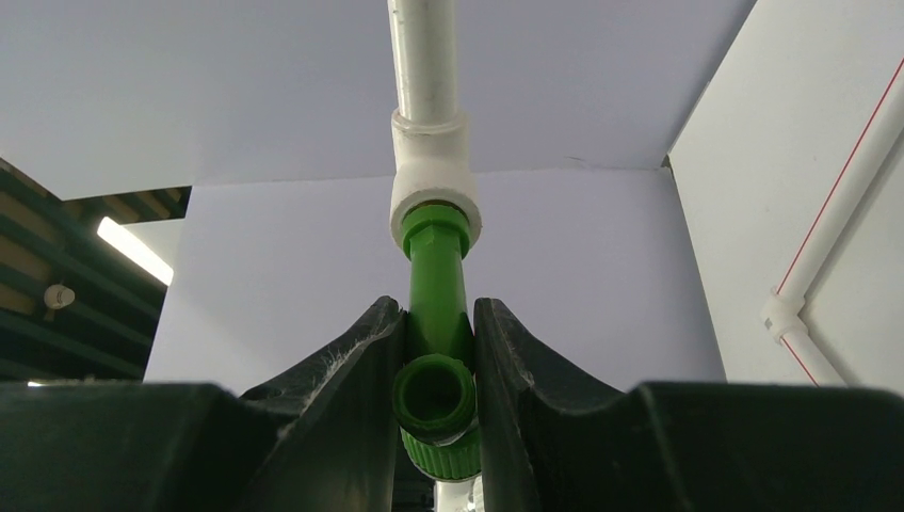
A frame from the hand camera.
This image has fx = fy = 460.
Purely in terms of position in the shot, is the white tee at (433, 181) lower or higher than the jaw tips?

Higher

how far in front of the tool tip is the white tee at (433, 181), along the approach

Roughly 53 mm

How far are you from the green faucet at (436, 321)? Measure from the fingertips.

Roughly 16 mm

